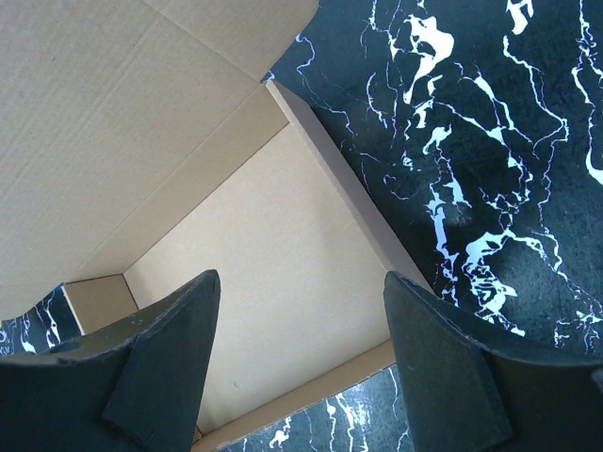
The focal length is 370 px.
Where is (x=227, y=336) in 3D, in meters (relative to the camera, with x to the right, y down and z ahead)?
(-0.068, 0.094, 0.324)

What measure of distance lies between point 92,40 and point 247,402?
0.935 ft

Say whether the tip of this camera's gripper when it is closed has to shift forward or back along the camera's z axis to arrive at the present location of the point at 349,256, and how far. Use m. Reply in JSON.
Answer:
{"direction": "forward", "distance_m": 0.124}

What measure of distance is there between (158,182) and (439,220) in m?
0.199

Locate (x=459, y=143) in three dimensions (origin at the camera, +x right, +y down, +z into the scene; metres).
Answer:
(0.100, -0.056, 0.239)

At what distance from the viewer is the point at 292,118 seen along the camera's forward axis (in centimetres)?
22.0

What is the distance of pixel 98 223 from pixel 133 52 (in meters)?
0.149

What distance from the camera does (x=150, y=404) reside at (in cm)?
8.3

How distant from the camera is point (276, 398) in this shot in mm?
306

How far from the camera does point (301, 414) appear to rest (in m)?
0.300

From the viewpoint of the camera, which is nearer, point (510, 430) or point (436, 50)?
point (510, 430)

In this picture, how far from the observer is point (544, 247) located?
0.729 ft

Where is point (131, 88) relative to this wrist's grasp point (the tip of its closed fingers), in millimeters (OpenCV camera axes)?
(-87, -92, 37)

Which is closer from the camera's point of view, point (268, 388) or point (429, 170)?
point (429, 170)

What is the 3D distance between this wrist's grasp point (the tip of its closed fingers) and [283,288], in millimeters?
152

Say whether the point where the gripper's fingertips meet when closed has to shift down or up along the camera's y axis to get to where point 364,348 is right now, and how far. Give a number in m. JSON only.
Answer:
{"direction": "down", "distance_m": 0.068}

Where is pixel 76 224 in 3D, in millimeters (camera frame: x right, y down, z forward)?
(-163, -4, 261)

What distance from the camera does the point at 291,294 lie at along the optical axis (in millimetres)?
295

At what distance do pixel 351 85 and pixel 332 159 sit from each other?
0.234 ft

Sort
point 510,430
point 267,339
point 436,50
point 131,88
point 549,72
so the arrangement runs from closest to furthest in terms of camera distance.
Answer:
point 510,430, point 131,88, point 549,72, point 436,50, point 267,339

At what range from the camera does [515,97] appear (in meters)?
0.224

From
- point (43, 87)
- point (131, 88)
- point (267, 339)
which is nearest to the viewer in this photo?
point (43, 87)

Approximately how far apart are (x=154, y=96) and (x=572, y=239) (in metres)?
0.252

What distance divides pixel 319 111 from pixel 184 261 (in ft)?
0.593

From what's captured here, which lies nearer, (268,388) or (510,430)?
(510,430)

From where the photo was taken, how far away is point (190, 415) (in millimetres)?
111

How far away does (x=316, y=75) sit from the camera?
0.278 meters
